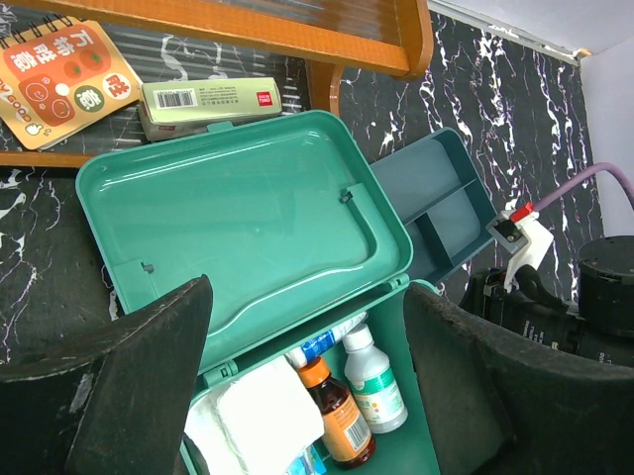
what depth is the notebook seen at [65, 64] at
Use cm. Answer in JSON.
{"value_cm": 31.1}

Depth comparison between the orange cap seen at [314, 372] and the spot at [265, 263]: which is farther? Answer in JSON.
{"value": "orange cap seen at [314, 372]"}

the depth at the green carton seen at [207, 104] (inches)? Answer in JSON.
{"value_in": 12.5}

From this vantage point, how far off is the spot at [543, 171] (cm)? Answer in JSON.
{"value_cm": 61.0}

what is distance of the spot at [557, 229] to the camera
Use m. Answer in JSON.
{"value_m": 0.604}

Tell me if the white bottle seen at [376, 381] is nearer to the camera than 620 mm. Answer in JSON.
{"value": true}

